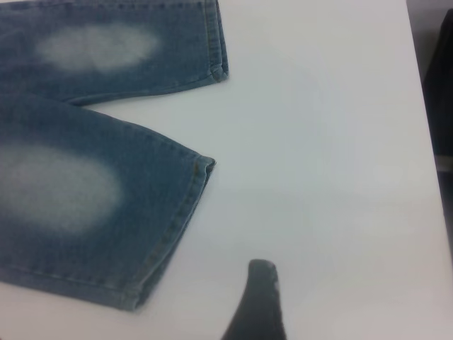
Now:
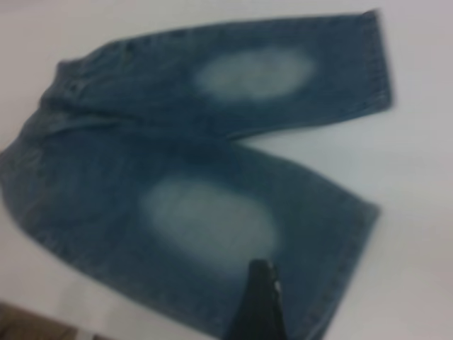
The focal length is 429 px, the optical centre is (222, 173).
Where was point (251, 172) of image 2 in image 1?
[95, 135]
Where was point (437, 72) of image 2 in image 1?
[262, 52]
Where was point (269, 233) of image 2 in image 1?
[112, 189]
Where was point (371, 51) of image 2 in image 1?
[209, 32]
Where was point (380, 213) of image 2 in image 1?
[215, 163]
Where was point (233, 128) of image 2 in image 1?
[78, 94]
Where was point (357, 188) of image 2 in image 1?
[195, 146]
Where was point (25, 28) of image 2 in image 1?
out of view
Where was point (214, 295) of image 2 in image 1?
[52, 251]
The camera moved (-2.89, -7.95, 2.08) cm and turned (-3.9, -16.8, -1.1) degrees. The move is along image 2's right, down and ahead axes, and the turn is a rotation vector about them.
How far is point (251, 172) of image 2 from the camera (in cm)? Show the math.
In image 1: (95, 135)
Lens distortion: small
With the camera's turn undone = (95, 135) rotated by (3.9, 16.8, 1.1) degrees = (225, 106)
Disparity in y = 106 − 172 = -66 px
Pixels from centre = 106 − 173 = -67 px
Depth = (focal length × move down − pixels from centre × move ahead) ÷ disparity = (429 × (-7.95) − (-67) × 2.08) ÷ (-66) = (-3410.55 − (-139.36)) ÷ (-66) = -3271.19 ÷ (-66) = 49.6 cm
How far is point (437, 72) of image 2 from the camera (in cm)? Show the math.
In image 1: (262, 52)
Lens distortion: small
With the camera's turn undone = (262, 52) rotated by (3.9, 16.8, 1.1) degrees = (402, 11)
Disparity in y = 11 − 72 = -61 px
Pixels from centre = 11 − 173 = -162 px
Depth = (focal length × move down − pixels from centre × move ahead) ÷ disparity = (429 × (-7.95) − (-162) × 2.08) ÷ (-61) = (-3410.55 − (-336.96)) ÷ (-61) = -3073.59 ÷ (-61) = 50.4 cm
